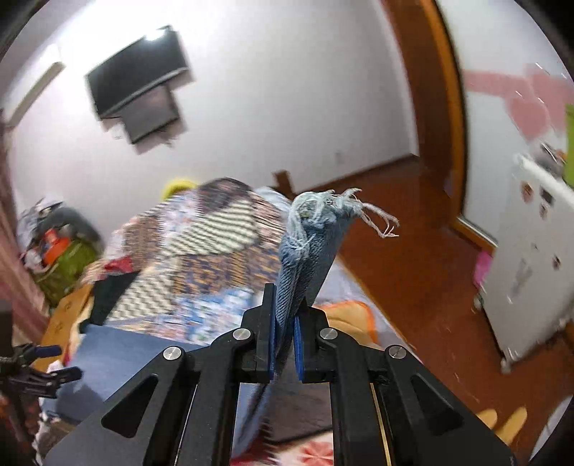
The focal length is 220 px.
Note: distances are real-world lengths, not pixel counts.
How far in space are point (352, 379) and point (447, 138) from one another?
6.484ft

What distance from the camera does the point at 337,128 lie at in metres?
1.573

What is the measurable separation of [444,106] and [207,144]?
1827 mm

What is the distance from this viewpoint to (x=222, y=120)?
1.348 metres

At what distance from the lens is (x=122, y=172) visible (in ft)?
4.271

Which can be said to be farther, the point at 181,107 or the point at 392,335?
the point at 181,107

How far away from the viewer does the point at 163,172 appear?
4.609ft

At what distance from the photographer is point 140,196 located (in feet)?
4.694

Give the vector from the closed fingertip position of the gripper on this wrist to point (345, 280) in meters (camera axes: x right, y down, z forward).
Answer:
(0.123, 0.047, 0.279)

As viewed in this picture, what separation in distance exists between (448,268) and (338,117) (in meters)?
1.346

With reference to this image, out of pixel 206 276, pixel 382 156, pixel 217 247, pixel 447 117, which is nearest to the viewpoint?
pixel 206 276

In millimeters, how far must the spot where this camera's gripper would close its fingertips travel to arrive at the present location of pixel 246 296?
297

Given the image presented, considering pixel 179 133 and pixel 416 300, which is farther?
pixel 179 133

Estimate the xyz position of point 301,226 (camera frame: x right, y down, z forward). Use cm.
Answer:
(0.7, -0.4, 8.0)

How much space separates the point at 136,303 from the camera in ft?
1.359

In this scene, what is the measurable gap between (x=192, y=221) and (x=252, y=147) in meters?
1.003

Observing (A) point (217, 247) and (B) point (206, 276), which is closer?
(B) point (206, 276)

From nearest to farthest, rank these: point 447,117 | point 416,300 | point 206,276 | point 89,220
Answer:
point 206,276, point 416,300, point 447,117, point 89,220

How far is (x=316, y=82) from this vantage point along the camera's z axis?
4.423 feet

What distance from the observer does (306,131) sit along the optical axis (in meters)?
1.537

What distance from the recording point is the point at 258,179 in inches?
64.57

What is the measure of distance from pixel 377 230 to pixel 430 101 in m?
1.278

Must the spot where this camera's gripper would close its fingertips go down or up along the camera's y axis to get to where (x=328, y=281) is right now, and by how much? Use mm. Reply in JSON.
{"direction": "down", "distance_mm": 48}

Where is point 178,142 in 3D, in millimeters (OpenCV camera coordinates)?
(-717, -666, 1333)

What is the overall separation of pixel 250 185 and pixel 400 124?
1.516 m

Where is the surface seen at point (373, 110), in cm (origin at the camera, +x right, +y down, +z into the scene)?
(79.7, -108.2, 154.9)

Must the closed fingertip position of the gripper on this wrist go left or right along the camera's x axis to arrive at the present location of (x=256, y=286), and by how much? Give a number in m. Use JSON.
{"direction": "left", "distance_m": 0.050}
